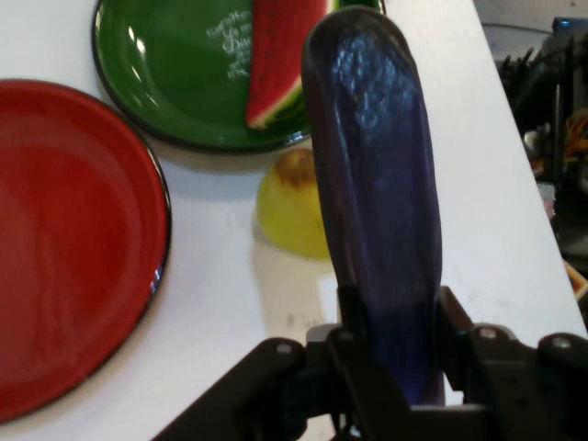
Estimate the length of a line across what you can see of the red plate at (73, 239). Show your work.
Physical size ≈ 19.8 cm
Edge pixels: (85, 94), (85, 378)
Apparent size = 378 - 94 = 284 px
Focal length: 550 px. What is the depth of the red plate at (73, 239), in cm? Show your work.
Distance from the camera = focal length × physical size / apparent size = 550 × 19.8 / 284 = 38.3 cm
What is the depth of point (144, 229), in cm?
38.1
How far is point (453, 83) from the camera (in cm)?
44.1
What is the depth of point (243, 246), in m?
0.396
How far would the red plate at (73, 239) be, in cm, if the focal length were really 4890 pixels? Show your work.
Distance from the camera = focal length × physical size / apparent size = 4890 × 19.8 / 284 = 340.9 cm
